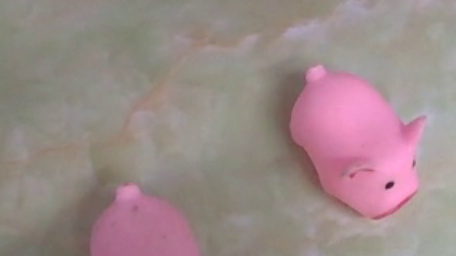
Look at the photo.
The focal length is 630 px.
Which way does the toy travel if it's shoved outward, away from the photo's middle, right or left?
right
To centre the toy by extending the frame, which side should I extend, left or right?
right
